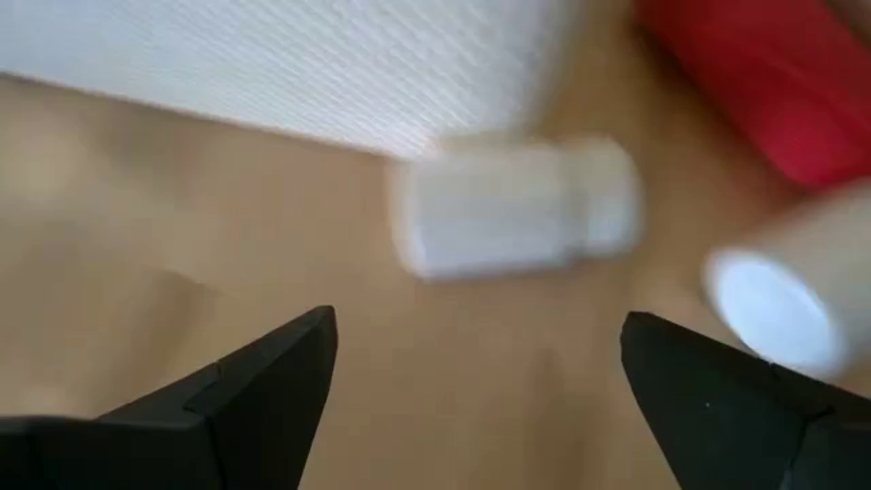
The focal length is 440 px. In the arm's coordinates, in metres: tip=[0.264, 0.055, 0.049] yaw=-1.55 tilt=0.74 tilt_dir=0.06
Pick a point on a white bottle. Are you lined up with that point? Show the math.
White bottle: at (506, 208)
Going straight down, the gripper lands at: (472, 359)
Gap right in the image ≈ 0.013 m
Gap up in the image ≈ 0.047 m
Image right, in the arm's axes = (cos(yaw), sin(yaw)) = (cos(-1.55), sin(-1.55)) = (0.021, -1.000)
Image up, in the arm's axes = (-sin(yaw), cos(yaw)) = (1.000, 0.021)
Move = gap right × image right + gap up × image up = 0.013 × (0.021, -1.000) + 0.047 × (1.000, 0.021) = (0.047, -0.012) m
New position = tip + move = (0.264, 0.055) + (0.047, -0.012) = (0.311, 0.043) m
Distance to move = √(0.047² + (-0.012)²) = 0.049 m
Lined up (within 0.02 m)? 0.049 ≥ 0.02, so no
